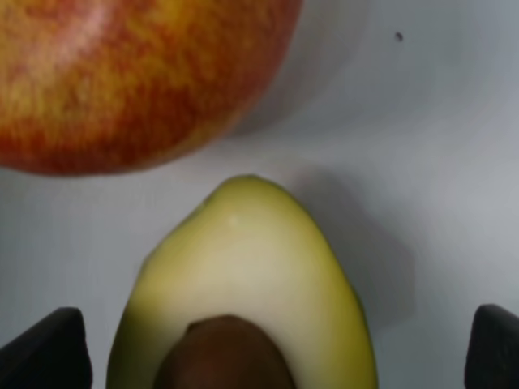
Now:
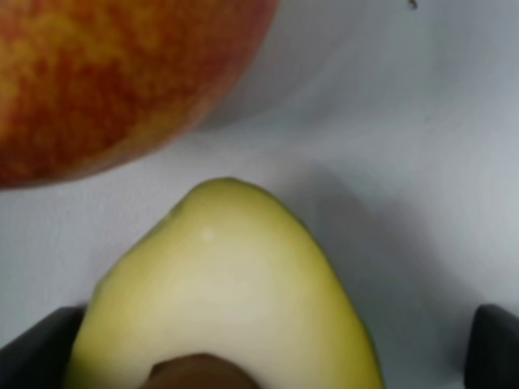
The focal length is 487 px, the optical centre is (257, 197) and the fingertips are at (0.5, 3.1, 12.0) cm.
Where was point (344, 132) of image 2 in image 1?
[344, 140]
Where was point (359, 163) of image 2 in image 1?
[357, 166]
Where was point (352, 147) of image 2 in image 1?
[351, 152]
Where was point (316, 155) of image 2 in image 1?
[320, 159]
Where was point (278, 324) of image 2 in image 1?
[287, 293]
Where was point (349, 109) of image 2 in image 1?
[348, 121]
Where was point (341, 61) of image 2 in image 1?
[341, 82]
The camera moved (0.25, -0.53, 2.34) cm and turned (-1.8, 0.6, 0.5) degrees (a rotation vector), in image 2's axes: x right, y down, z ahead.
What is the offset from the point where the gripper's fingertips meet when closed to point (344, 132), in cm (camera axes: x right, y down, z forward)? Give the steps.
Match in image 1: (344, 140)
Lens distortion: small
Without the rotation = (344, 140) rotated by (1.8, -0.6, -0.5) degrees = (339, 124)
Disparity in y = 124 - 132 = -8 px, too small to triangulate
Depth by eye ≈ 12.1 cm
Right of the camera = (x - centre x) · depth / focal length = (344 - 257) · 12.1 / 487 = 2.2 cm
Down from the camera = (y - centre y) · depth / focal length = (132 - 197) · 12.1 / 487 = -1.6 cm
From the fingertips = (right, down, depth) - fingertips = (2.2, -1.6, 12.1) - (0.5, 3.1, 12.0) = (1.7, -4.7, 0.1) cm
Would closing now pinch that exact spot? no
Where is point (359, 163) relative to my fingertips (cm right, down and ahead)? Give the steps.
Match in image 1: (357, 166)
Lens distortion: small
Without the rotation = (357, 166) rotated by (1.8, -0.6, -0.5) degrees = (352, 150)
Disparity in y = 150 - 163 = -13 px
Pixels from centre = 150 - 197 = -47 px
Depth = (focal length · move down - pixels from centre · move ahead) / disparity = (487 · (-0.53) - (-47) · 2.34) / (-13) = (-258.11 - (-109.98)) / (-13) = -148.13 / (-13) = 11.4 cm
Right of the camera = (x - centre x) · depth / focal length = (359 - 257) · 11.4 / 487 = 2.4 cm
Down from the camera = (y - centre y) · depth / focal length = (163 - 197) · 11.4 / 487 = -0.8 cm
From the fingertips = (right, down, depth) - fingertips = (2.4, -0.8, 11.4) - (0.5, 3.1, 12.0) = (1.9, -3.9, -0.6) cm
Would closing now pinch that exact spot? no
